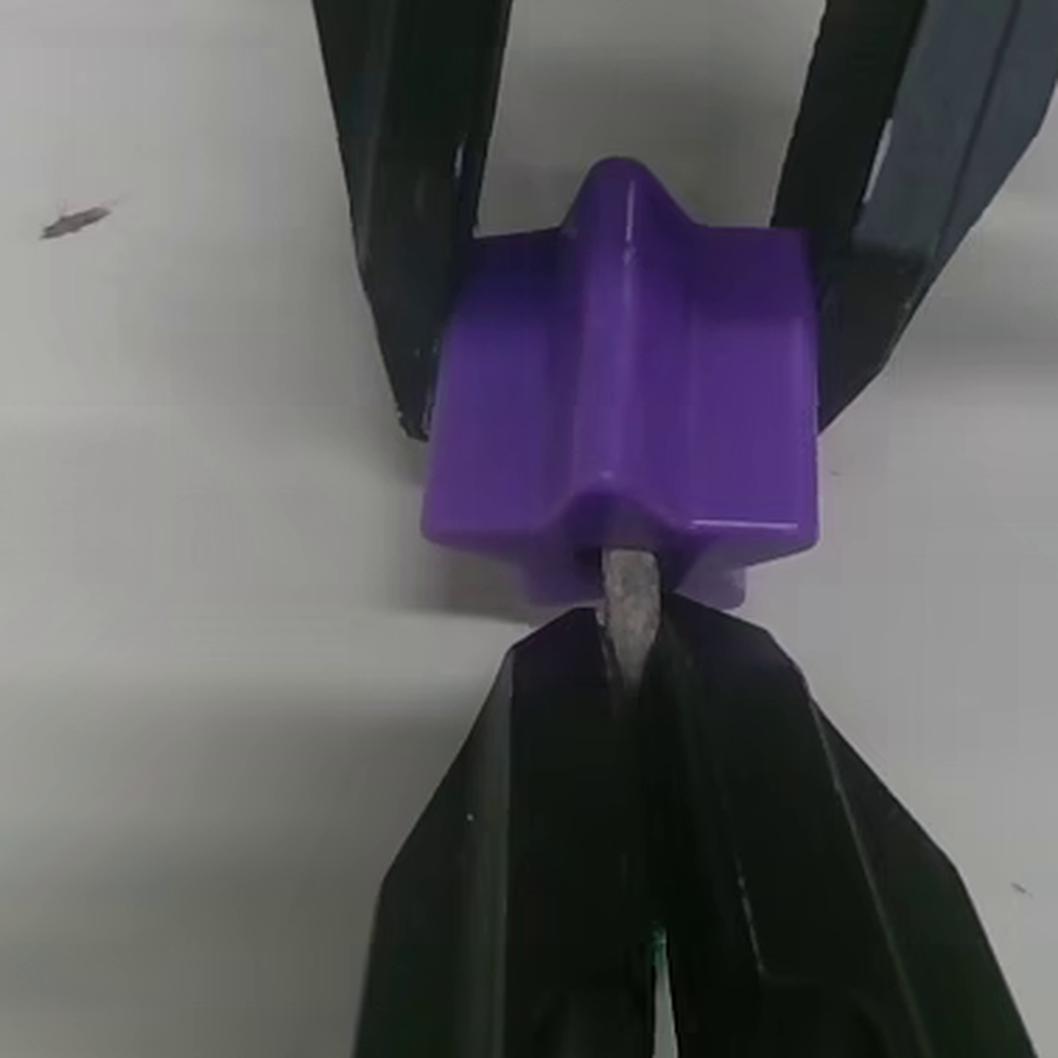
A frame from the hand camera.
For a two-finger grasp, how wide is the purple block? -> The purple block: about 1.2 inches.
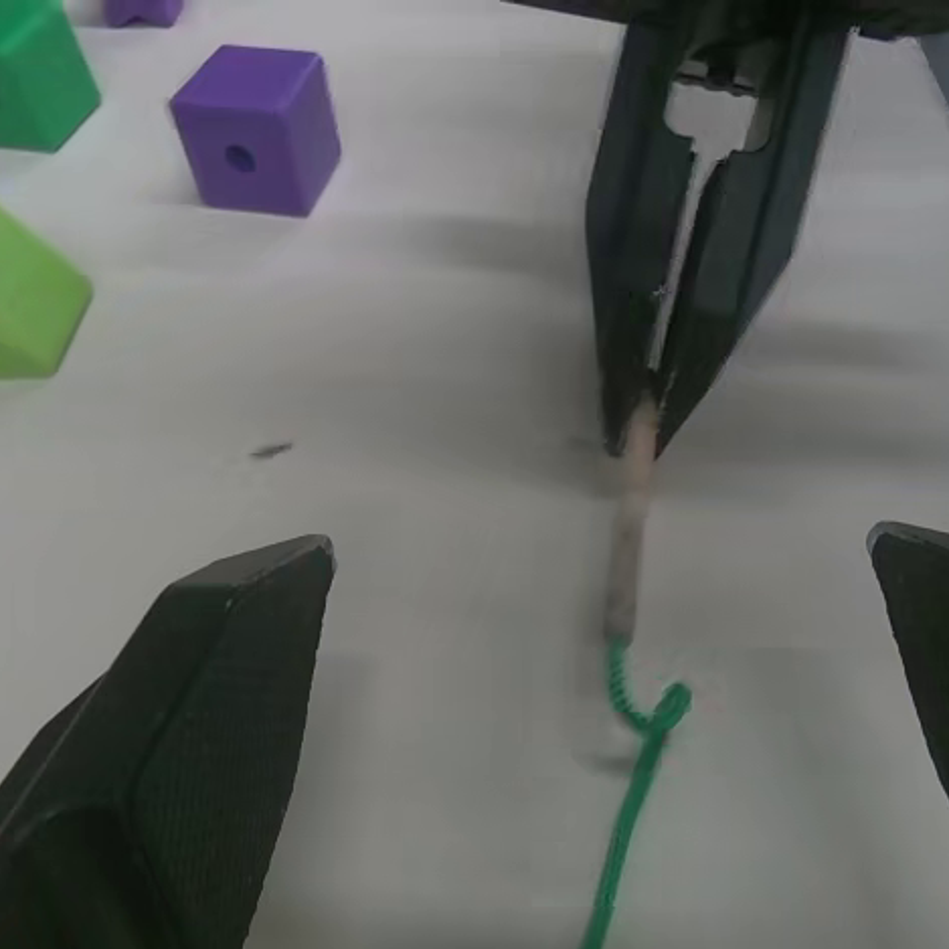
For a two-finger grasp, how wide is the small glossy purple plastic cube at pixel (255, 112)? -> The small glossy purple plastic cube at pixel (255, 112): about 1.5 inches.
